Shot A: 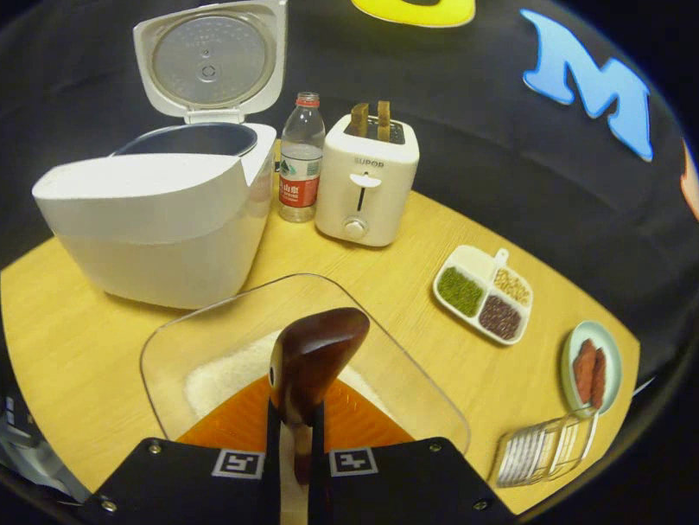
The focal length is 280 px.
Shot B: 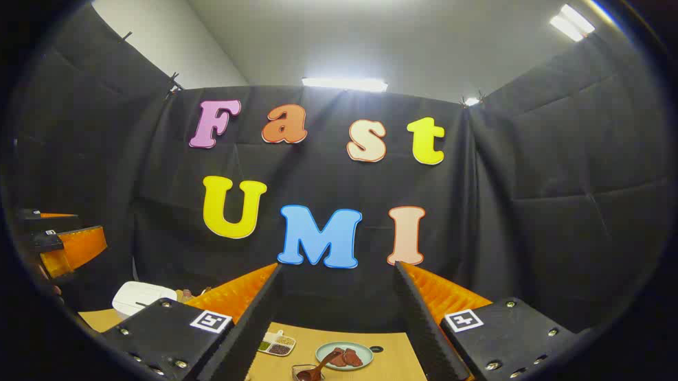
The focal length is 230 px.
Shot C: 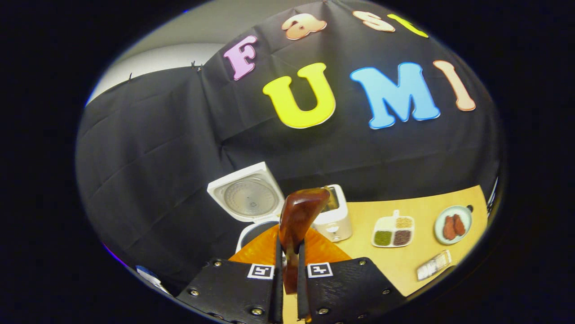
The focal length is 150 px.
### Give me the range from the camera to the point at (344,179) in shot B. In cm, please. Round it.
Around 96 cm.

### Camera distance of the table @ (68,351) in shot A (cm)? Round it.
Its depth is about 18 cm.

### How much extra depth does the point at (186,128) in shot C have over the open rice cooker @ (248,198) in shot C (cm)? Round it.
38 cm farther.

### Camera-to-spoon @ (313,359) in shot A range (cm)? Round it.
About 8 cm from the camera.

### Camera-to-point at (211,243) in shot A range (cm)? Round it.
I'd say 19 cm.

